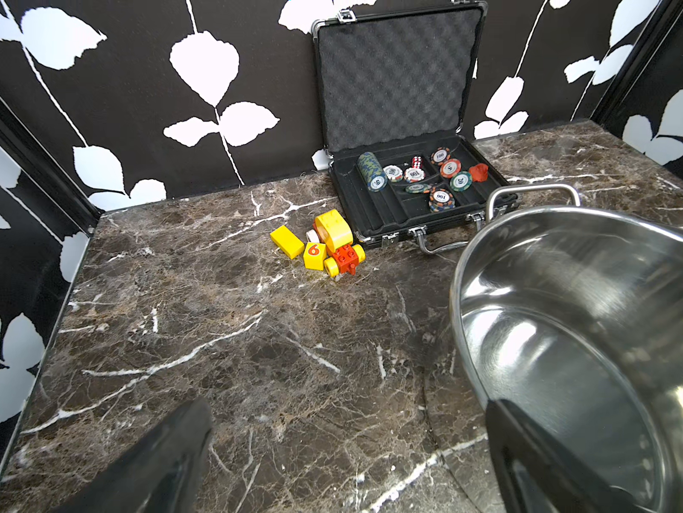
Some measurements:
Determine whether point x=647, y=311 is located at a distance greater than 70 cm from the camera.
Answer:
no
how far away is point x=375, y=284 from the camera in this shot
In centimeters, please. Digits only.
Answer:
43
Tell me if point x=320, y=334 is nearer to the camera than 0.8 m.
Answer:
yes
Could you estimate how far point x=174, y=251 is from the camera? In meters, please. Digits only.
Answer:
0.49
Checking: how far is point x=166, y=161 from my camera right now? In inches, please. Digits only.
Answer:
21
